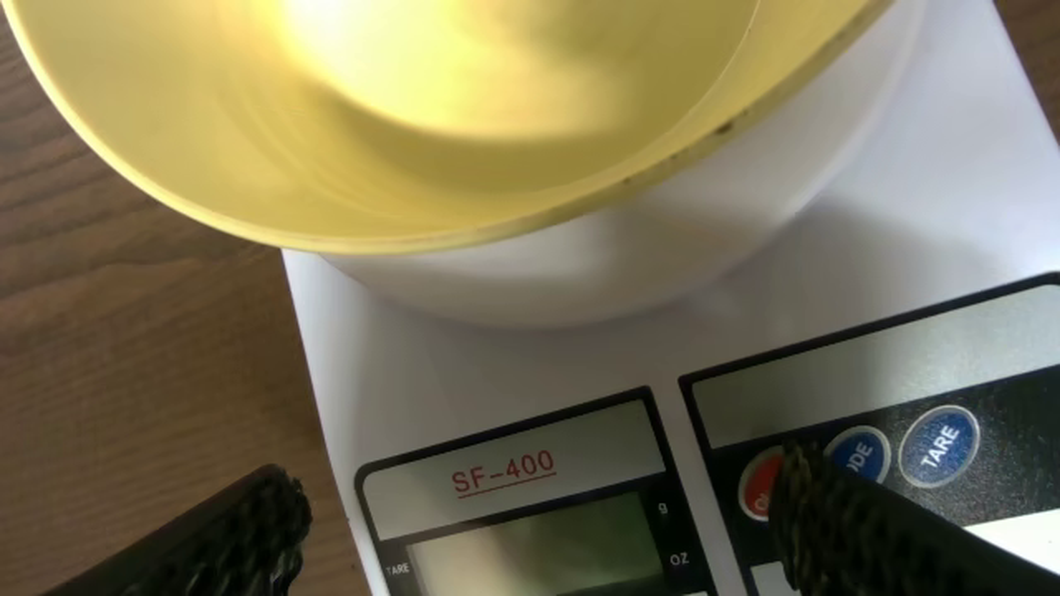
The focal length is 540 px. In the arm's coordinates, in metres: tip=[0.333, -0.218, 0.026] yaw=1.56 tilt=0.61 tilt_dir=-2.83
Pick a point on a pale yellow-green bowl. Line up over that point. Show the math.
Pale yellow-green bowl: pixel (448, 134)
Going straight down, the gripper lands at: (545, 474)
Error right in the image ≈ -0.015 m
Error up in the image ≈ 0.064 m
Image right, in the arm's axes = (cos(yaw), sin(yaw)) = (cos(1.56), sin(1.56)) = (0.011, 1.000)
Image up, in the arm's axes = (-sin(yaw), cos(yaw)) = (-1.000, 0.011)
Move = error right * image right + error up * image up = -0.015 * (0.011, 1.000) + 0.064 * (-1.000, 0.011) = (-0.064, -0.014) m
New position = tip + move = (0.333, -0.218) + (-0.064, -0.014) = (0.269, -0.232) m
Distance to move = sqrt((-0.064)^2 + (-0.014)^2) = 0.066 m
Already lined up (within 0.02 m)? 0.066 >= 0.02, so no
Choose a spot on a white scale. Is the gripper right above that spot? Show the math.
White scale: pixel (944, 182)
Going straight down, the gripper lands at: (545, 474)
Error right in the image ≈ 0.072 m
Error up in the image ≈ 0.054 m
Image right, in the arm's axes = (cos(yaw), sin(yaw)) = (cos(1.56), sin(1.56)) = (0.011, 1.000)
Image up, in the arm's axes = (-sin(yaw), cos(yaw)) = (-1.000, 0.011)
Move = error right * image right + error up * image up = 0.072 * (0.011, 1.000) + 0.054 * (-1.000, 0.011) = (-0.053, 0.073) m
New position = tip + move = (0.333, -0.218) + (-0.053, 0.073) = (0.280, -0.145) m
Distance to move = sqrt((-0.053)^2 + 0.073^2) = 0.090 m
Lined up (within 0.02 m)? 0.090 >= 0.02, so no
